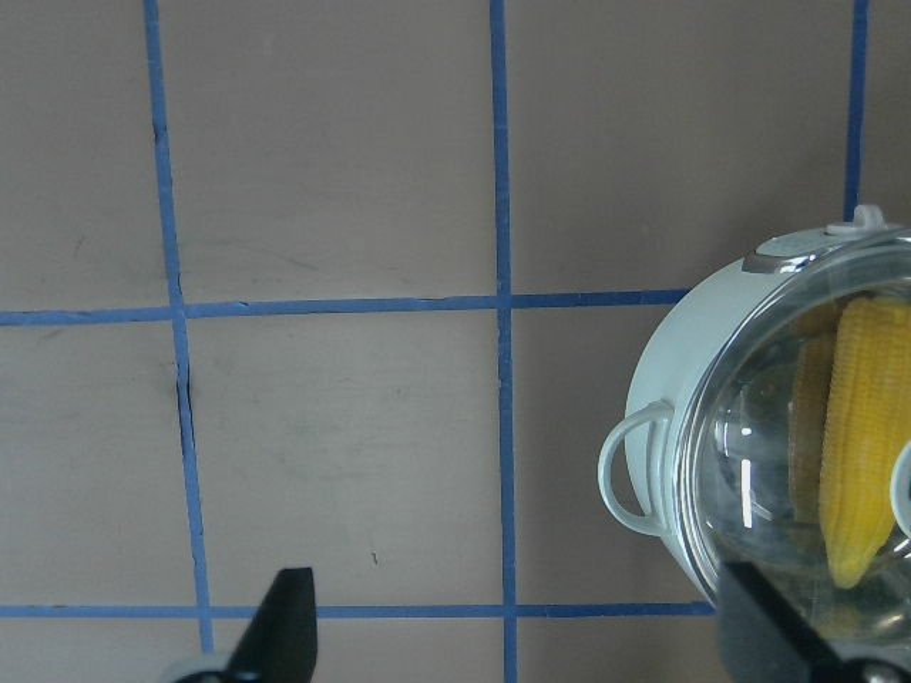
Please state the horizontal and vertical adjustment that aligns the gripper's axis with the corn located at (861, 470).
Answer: right by 22.4cm, down by 4.1cm
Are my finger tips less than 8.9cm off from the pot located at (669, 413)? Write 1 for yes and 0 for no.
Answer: 0
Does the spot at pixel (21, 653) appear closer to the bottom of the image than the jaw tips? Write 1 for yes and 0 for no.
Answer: 1
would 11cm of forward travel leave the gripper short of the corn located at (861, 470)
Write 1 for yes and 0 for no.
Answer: 1
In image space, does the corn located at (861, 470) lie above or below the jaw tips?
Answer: above
